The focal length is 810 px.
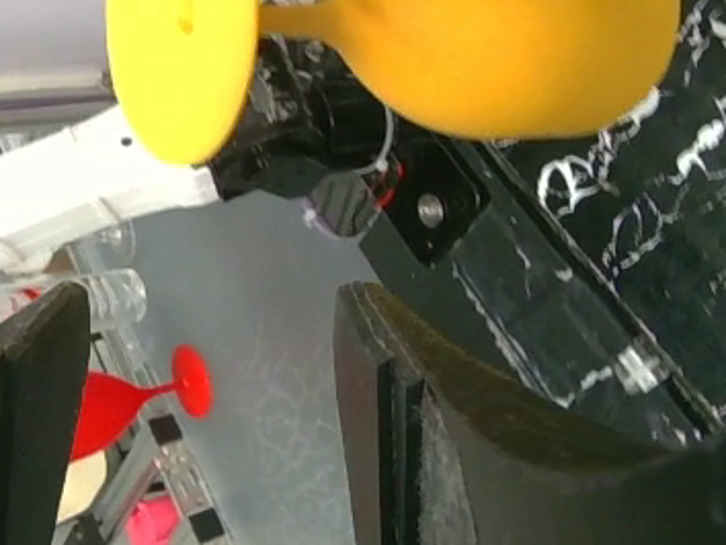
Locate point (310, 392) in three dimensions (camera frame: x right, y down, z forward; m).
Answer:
(-0.043, 0.094, 0.655)

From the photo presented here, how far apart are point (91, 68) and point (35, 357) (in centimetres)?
74.4

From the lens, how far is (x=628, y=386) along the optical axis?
17.29 inches

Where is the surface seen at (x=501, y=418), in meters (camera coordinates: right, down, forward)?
(0.014, 0.015, 0.085)

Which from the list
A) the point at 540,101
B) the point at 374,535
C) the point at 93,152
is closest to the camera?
the point at 374,535

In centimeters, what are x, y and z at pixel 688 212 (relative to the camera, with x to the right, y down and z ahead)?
(15.0, -2.9, 39.6)

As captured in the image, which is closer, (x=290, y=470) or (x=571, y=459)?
(x=571, y=459)

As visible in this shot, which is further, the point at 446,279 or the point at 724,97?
the point at 446,279

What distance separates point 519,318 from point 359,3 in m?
0.288

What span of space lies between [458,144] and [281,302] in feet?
0.773

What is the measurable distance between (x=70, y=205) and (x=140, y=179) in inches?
1.60

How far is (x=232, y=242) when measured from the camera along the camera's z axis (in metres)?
0.708

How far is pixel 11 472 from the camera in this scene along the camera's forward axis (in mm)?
98

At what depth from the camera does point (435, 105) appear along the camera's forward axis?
0.816ft

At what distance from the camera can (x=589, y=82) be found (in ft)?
0.864

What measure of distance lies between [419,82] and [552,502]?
195 millimetres

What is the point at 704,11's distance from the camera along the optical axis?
372mm

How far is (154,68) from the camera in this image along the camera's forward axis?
20.4 cm

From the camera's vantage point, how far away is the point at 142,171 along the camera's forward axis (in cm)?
42.6

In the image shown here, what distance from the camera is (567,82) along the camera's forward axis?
258mm

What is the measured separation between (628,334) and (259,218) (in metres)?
0.331

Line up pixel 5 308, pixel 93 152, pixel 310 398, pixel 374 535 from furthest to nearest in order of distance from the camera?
pixel 5 308 → pixel 310 398 → pixel 93 152 → pixel 374 535

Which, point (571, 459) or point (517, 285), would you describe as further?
point (517, 285)
